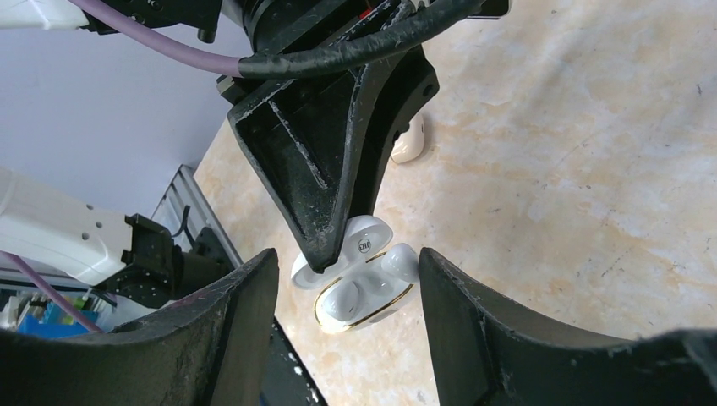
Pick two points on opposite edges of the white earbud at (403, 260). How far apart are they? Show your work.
True size ≈ 1.5 cm
Opposite edges: (396, 277), (410, 247)
Size in pixels = √((410 − 396)² + (277 − 247)²) = 33 px
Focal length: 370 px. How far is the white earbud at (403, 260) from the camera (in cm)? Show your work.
Distance from the camera = focal length × true size / size in pixels = 370 × 1.5 / 33 = 16.8 cm
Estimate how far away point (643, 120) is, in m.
0.242
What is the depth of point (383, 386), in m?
0.307
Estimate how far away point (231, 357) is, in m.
0.089
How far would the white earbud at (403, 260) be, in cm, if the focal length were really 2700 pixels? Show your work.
Distance from the camera = focal length × true size / size in pixels = 2700 × 1.5 / 33 = 122.7 cm
